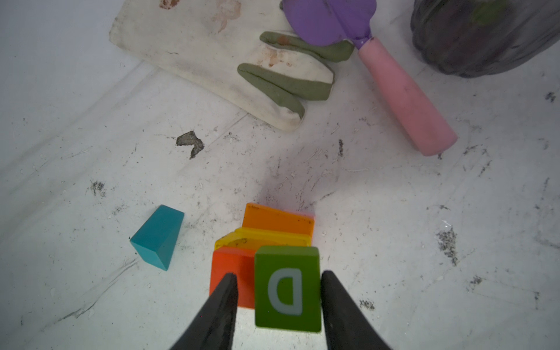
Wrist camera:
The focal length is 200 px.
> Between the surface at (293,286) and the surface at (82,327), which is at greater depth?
the surface at (82,327)
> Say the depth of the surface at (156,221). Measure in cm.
19.5 centimetres
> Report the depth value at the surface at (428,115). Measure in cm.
15.2 centimetres
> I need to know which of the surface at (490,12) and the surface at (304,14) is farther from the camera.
the surface at (304,14)
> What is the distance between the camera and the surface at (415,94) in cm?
15.3 centimetres
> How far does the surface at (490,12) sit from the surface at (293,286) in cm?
19.0 centimetres
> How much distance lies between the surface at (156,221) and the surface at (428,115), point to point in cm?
25.7 centimetres
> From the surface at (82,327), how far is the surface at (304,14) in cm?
37.6 centimetres
